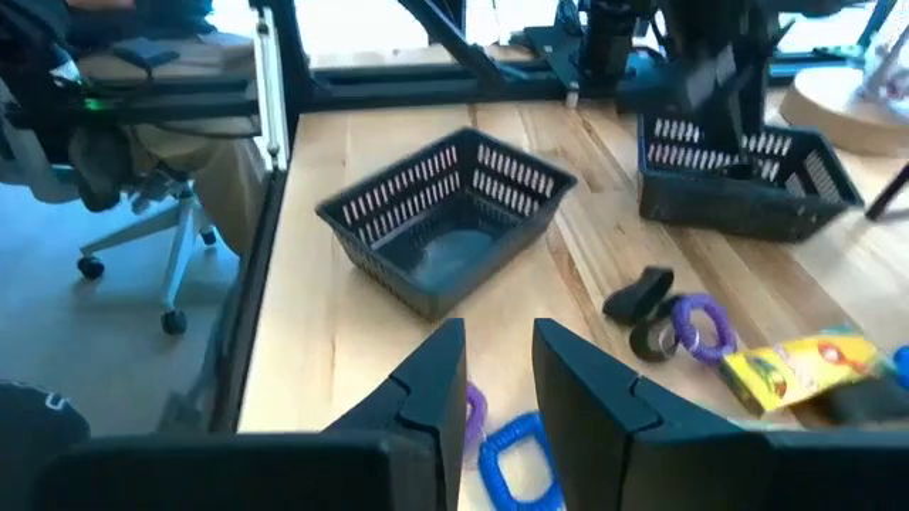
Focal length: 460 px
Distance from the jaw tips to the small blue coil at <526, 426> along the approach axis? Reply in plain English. Around 10.6cm forward.
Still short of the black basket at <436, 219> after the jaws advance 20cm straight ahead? Yes
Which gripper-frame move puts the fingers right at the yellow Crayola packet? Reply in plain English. 17.0cm to the right, 10.2cm down and 12.7cm forward in the hand's frame.
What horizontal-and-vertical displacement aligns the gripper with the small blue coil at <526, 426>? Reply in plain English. Shift 2.3cm to the right and 12.0cm down.
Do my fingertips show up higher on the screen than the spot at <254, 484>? Yes.
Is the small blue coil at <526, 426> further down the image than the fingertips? Yes.
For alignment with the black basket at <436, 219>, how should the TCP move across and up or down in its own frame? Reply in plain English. The sideways and vertical offset from the gripper's axis to the black basket at <436, 219> is 3.4cm to the left and 5.1cm down.
